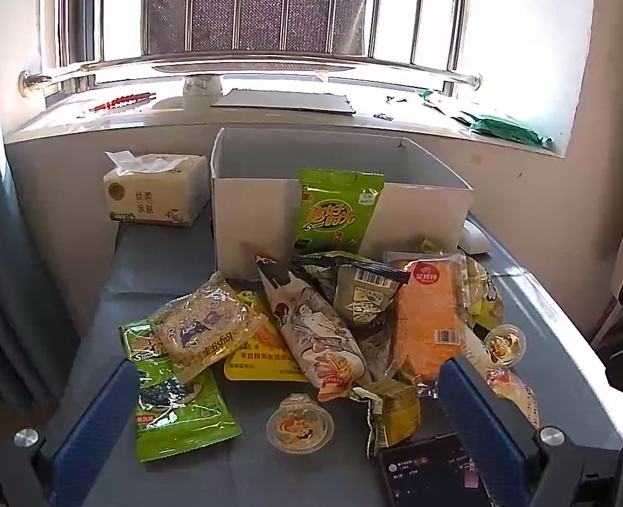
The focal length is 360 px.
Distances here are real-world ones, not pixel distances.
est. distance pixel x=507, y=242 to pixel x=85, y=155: 90.3 cm.
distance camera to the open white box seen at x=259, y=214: 36.5 cm.
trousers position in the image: Trousers not found.
